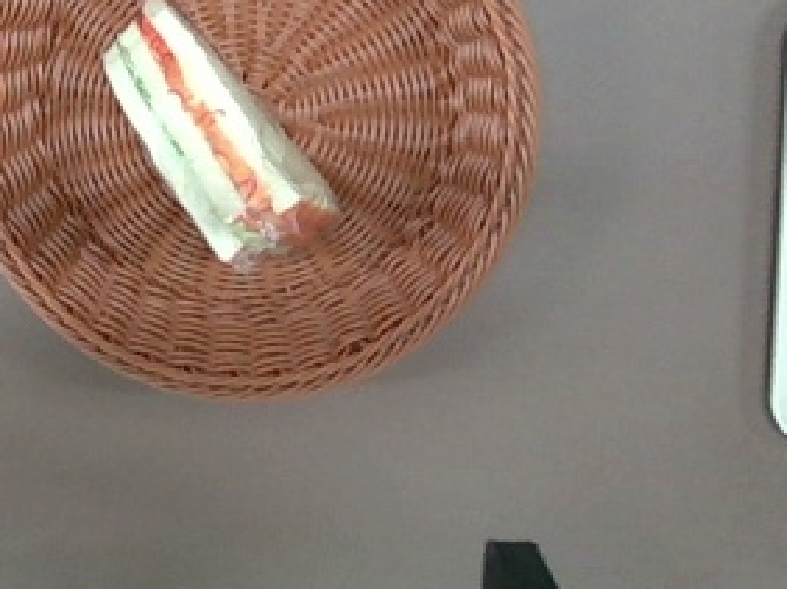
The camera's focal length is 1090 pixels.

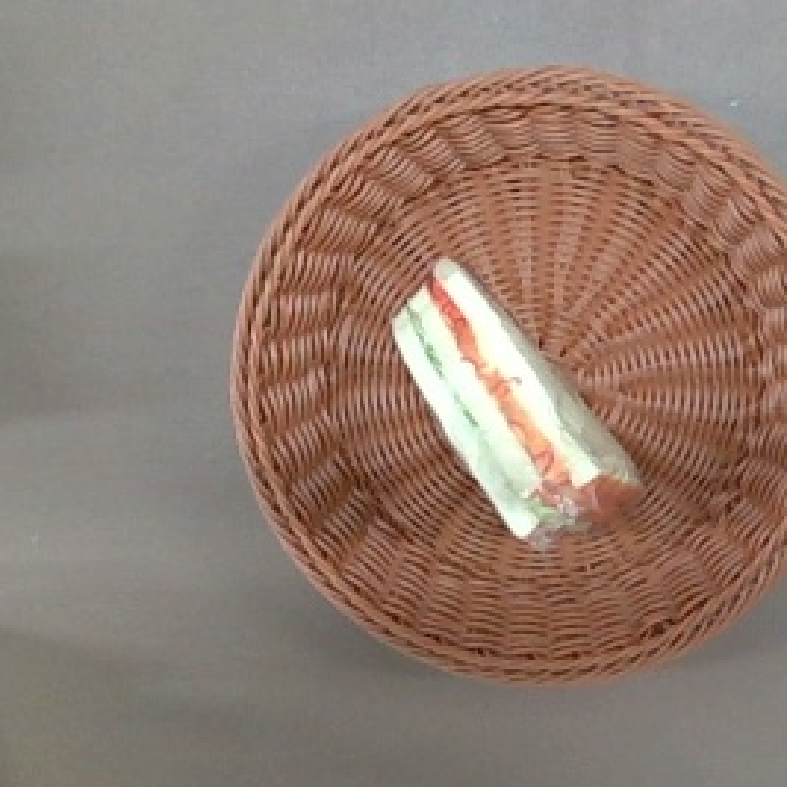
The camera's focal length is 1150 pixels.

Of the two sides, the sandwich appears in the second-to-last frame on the left.
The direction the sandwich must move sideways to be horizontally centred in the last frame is left.
